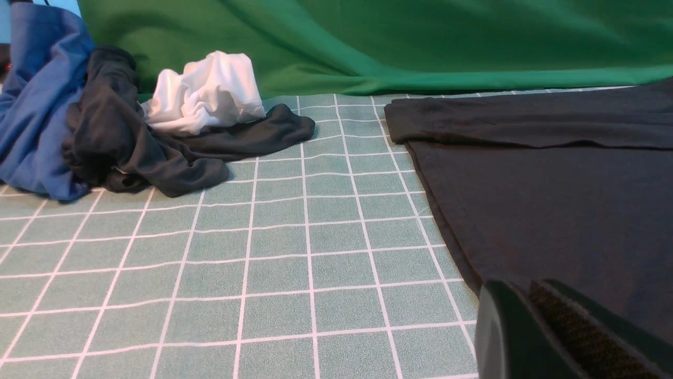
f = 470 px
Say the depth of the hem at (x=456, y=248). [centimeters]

It's about 37.2 centimeters away.

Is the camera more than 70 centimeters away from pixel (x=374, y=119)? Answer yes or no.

no

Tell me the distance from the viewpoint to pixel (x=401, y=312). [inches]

It's about 12.5 inches away.

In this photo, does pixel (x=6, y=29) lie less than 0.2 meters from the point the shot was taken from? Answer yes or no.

no

